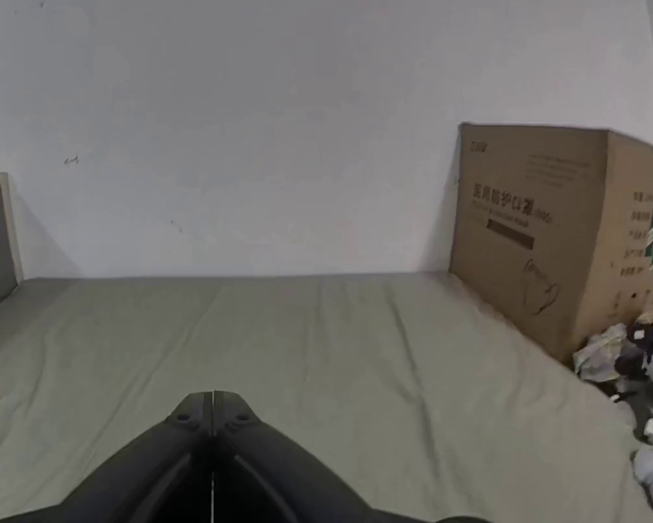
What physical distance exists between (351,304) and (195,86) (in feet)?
2.464

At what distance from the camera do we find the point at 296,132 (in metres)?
1.040

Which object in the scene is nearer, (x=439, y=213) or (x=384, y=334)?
(x=384, y=334)

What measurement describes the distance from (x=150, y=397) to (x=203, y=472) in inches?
22.36

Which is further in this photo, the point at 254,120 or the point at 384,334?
the point at 254,120

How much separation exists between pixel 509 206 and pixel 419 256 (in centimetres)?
37.7

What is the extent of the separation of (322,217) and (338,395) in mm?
634

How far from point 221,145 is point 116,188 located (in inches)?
13.83

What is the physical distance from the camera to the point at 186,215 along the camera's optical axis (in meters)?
1.042

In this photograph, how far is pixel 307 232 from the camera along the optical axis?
1.142 metres

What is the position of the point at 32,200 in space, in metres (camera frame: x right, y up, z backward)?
(-0.933, 0.196, -0.900)

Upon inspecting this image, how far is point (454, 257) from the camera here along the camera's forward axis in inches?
49.67

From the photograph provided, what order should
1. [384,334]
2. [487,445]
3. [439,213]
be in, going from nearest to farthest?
1. [487,445]
2. [384,334]
3. [439,213]

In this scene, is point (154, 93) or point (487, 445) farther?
point (154, 93)

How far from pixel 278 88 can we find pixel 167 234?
55.8 centimetres

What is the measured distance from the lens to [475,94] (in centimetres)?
112.6

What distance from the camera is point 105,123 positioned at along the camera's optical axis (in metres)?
0.894

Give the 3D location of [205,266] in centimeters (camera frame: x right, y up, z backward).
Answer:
(-37.6, -1.7, -110.4)

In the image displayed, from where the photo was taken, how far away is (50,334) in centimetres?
66.9

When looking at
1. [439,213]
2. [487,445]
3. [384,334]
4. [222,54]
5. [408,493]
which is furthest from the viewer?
[439,213]

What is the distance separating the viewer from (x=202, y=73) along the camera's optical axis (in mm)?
922

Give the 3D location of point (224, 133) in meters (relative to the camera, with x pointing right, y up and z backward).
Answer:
(-0.281, 0.373, -0.992)

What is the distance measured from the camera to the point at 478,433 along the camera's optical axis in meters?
0.543
